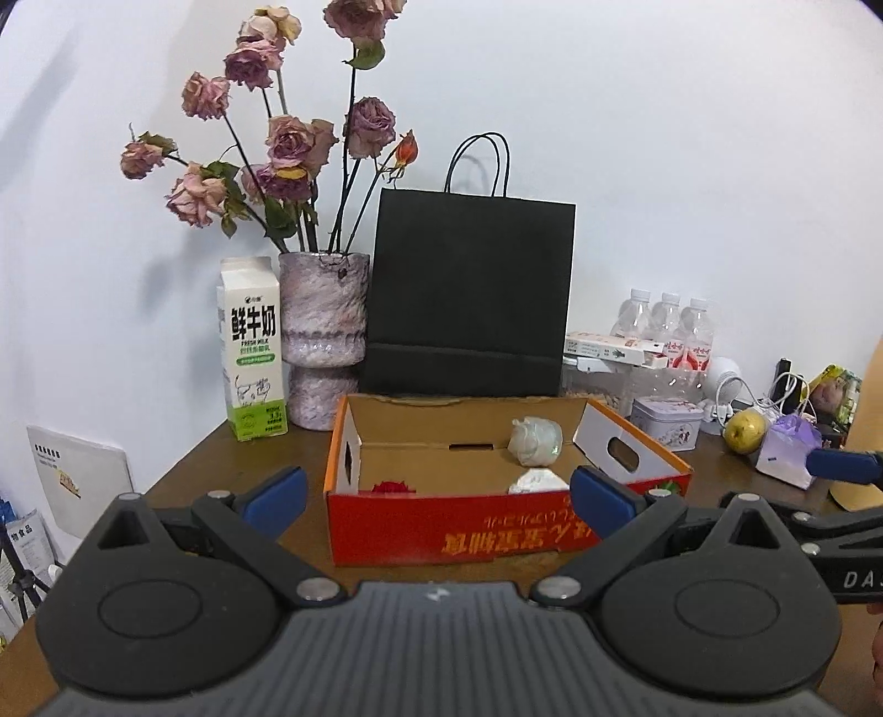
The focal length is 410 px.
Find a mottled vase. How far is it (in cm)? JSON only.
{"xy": [324, 342], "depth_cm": 51.4}
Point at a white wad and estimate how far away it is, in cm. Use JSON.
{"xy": [534, 439], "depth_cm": 46.8}
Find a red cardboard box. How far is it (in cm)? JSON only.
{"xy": [497, 530], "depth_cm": 30.5}
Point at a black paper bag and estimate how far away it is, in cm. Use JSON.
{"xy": [469, 298], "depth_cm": 51.8}
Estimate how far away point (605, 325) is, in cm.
64.1
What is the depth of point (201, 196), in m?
0.367
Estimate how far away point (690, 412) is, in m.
0.534
